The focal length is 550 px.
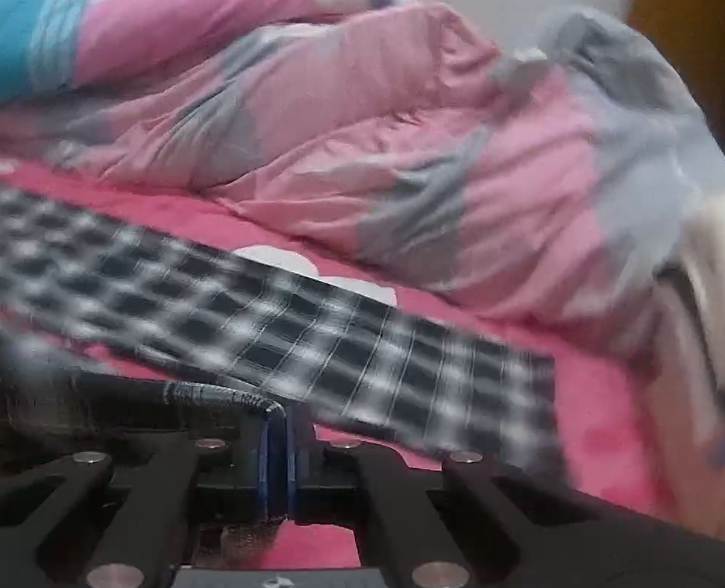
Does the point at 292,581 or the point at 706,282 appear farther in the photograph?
the point at 706,282

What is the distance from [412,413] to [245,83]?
50.2cm

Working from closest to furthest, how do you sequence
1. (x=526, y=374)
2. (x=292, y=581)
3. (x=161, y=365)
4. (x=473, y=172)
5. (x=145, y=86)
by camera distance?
(x=292, y=581) → (x=161, y=365) → (x=526, y=374) → (x=473, y=172) → (x=145, y=86)

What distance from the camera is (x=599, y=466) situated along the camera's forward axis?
1.347ft

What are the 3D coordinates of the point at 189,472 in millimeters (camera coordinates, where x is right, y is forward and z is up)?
(-27, 83, -29)

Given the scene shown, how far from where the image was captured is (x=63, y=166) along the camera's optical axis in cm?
70.4

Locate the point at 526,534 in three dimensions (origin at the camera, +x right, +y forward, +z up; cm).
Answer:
(2.3, 6.7, -3.1)

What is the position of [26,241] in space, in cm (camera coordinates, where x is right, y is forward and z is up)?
(-33.2, 48.5, 5.2)

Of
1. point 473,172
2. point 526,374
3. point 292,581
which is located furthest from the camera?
point 473,172

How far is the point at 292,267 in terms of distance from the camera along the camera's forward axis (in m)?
0.599

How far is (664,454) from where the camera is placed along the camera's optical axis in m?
0.440

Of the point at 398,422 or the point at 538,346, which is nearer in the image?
the point at 398,422

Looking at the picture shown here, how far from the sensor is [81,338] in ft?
1.184

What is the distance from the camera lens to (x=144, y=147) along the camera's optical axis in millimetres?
698

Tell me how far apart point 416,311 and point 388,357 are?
11.5 cm

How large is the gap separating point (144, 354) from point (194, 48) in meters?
0.549

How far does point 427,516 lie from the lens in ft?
0.244

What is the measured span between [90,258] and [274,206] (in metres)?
0.256

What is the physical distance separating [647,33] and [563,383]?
1.997m

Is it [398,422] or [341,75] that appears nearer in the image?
[398,422]

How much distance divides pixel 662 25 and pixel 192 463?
2.427 m

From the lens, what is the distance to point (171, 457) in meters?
0.089

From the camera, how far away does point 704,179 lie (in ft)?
2.043
